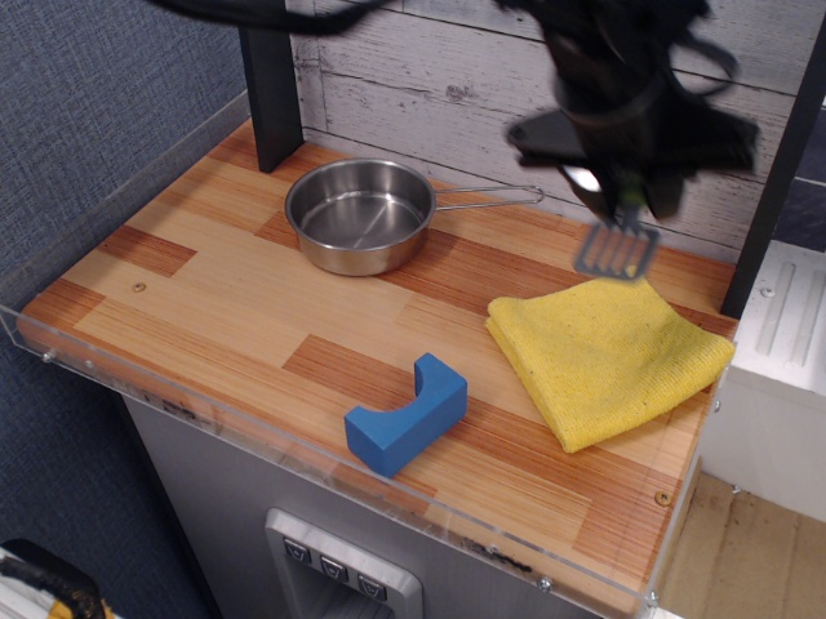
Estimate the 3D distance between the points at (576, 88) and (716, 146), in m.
0.067
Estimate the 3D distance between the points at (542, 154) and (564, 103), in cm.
6.9
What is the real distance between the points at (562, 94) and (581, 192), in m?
0.077
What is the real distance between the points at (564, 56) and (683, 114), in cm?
7.7
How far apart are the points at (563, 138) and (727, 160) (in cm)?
6.9
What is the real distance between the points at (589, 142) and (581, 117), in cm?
3.5
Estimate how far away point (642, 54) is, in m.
0.260
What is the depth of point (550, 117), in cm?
34.8
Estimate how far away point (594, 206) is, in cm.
38.1
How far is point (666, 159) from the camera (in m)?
0.337
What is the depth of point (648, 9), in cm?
25.0
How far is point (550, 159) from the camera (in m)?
0.362
